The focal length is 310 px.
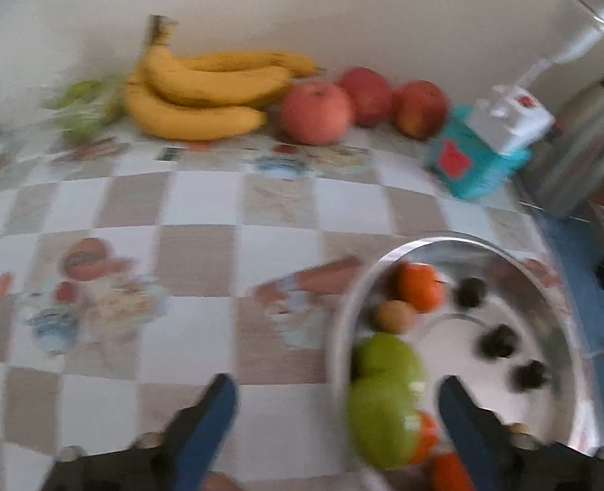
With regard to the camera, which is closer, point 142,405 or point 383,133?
point 142,405

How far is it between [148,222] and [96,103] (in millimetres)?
163

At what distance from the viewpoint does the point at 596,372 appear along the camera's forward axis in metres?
0.21

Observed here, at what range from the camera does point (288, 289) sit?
221 millimetres

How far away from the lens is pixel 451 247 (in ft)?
0.77

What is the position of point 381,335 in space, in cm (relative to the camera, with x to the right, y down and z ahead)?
(5.0, 5.6, 18.7)

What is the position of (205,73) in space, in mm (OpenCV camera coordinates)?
(-98, -172, 267)

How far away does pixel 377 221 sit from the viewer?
270 mm

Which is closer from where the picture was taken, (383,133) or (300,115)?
(300,115)

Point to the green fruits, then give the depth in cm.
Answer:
(382, 412), 12.9 cm

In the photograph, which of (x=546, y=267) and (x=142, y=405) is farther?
(x=546, y=267)

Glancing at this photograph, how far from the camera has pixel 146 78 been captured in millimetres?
270

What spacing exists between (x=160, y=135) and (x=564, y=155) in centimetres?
49.9

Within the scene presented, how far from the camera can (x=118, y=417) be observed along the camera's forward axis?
0.503ft

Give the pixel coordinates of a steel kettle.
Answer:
(592, 148)

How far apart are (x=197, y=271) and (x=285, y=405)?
0.369ft

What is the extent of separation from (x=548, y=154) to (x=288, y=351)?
42.7 cm

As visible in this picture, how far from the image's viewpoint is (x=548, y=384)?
19.3 centimetres

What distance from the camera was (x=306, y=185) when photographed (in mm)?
281
